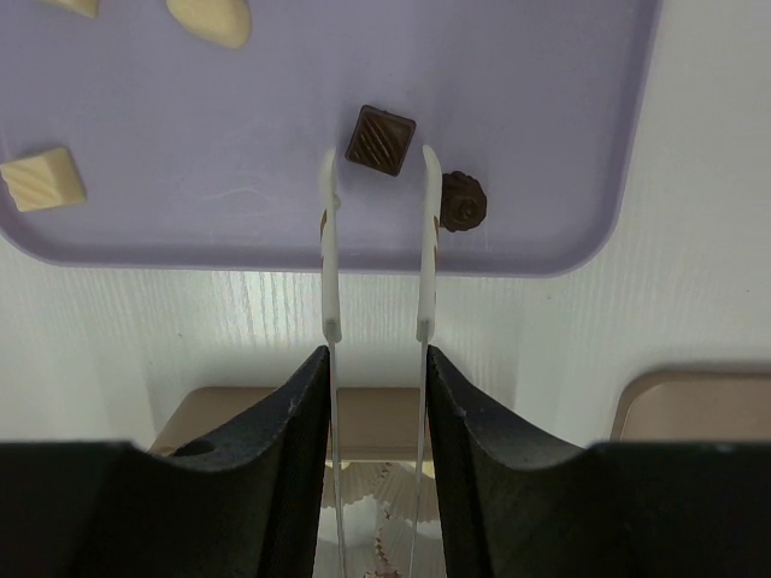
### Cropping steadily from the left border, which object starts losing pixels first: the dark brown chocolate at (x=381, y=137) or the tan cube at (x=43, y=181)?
The tan cube

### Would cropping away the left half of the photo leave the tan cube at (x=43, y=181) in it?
No

